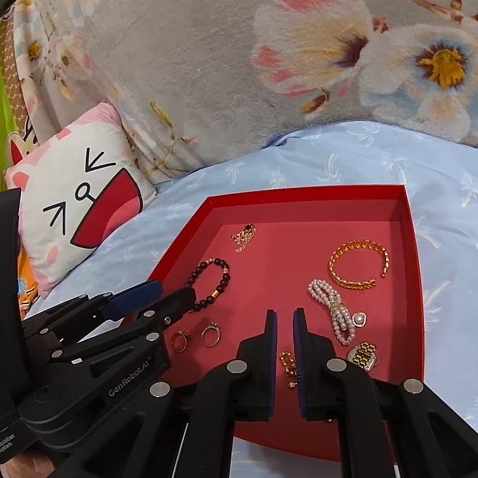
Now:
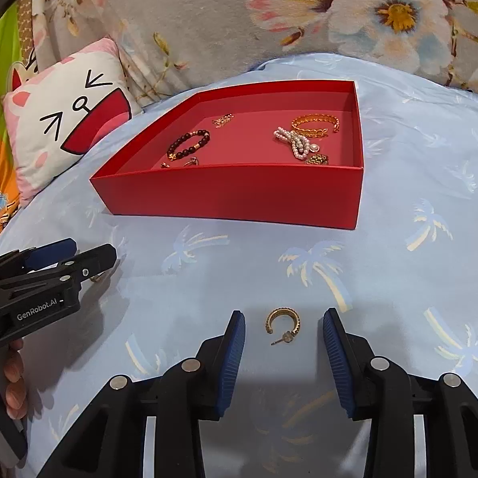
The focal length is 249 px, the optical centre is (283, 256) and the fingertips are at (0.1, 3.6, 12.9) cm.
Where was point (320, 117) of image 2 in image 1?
[363, 244]
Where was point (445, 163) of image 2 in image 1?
out of view
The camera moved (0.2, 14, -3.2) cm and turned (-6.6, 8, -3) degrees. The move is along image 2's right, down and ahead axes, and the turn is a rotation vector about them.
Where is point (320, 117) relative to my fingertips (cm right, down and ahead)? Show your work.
In image 1: (363, 244)
Lens distortion: too large to triangulate
Depth ≈ 28.1 cm
Right of the camera ≈ 4.7 cm
Down from the camera ≈ -17.9 cm
Offset = (right, down, depth) - fingertips = (4.7, -17.9, 28.1) - (0.1, 3.6, 12.9) = (4.6, -21.5, 15.2) cm
Is that point where the fingertips would close? no
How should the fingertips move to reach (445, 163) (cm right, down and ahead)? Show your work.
In image 1: out of view, so can't triangulate
Depth ≈ 21.0 cm
Right of the camera ≈ 17.2 cm
Down from the camera ≈ -10.0 cm
Offset = (right, down, depth) - fingertips = (17.2, -10.0, 21.0) - (0.1, 3.6, 12.9) = (17.1, -13.6, 8.1) cm
Is that point where the fingertips would close? no
